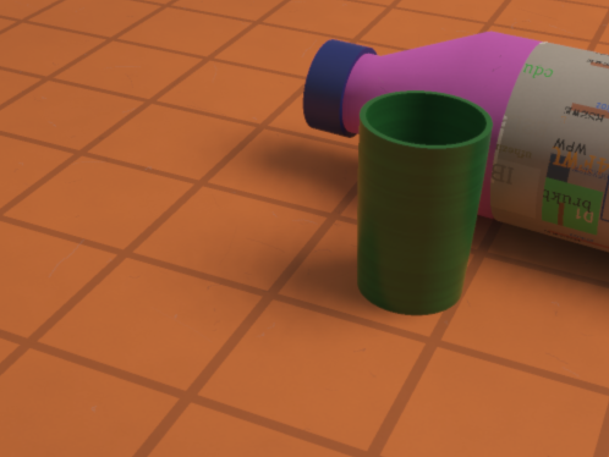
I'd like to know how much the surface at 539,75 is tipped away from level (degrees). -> approximately 26 deg
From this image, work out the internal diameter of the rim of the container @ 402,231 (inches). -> approximately 1.2 inches
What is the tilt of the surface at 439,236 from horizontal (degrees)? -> approximately 87 deg
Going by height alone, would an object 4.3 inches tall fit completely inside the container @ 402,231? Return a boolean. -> false
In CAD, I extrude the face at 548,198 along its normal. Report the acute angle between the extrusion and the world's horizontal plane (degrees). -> approximately 9 deg
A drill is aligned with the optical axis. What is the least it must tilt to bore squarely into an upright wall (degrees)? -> approximately 32 deg
